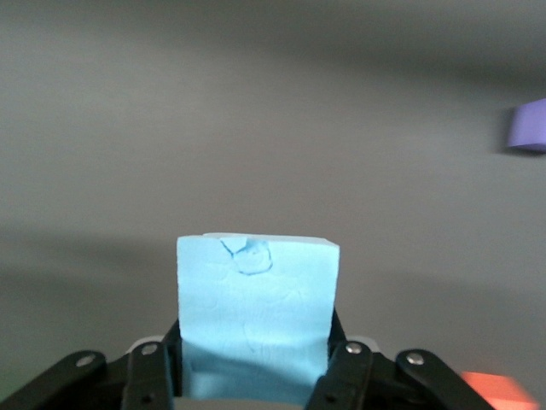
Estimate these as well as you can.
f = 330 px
1. Which is closer to where the photo was taken from, the surface at (107, 331) or the blue block near (256, 312)?
1: the blue block near (256, 312)
2: the surface at (107, 331)
1
2. From the camera's viewpoint, is the surface at (78, 360) closer in than the surface at (511, 340)?
1: Yes
2: No
1
3. Depth estimate for the surface at (12, 231), please.
1: 24.5 cm
2: 53.3 cm
2
4. Range to the surface at (207, 332)?
1: 5.1 cm
2: 3.4 cm
3: 7.7 cm
4: 11.7 cm
4
5. How long would a straight line from the blue block near (256, 312) to the surface at (78, 360) be?
1: 9.4 cm
2: 6.1 cm
3: 14.4 cm
4: 4.0 cm
2
6. I need the actual distance from the surface at (444, 340) to the surface at (12, 231), not the on-screen one.
1: 71.3 cm
2: 40.4 cm
3: 125.7 cm
1
7. Camera distance of the surface at (479, 87)?
1: 94.4 cm
2: 47.1 cm
2
8. Tell me how far into the scene the surface at (444, 340) sits, measured from the camera.
1: 107.1 cm
2: 50.9 cm
2
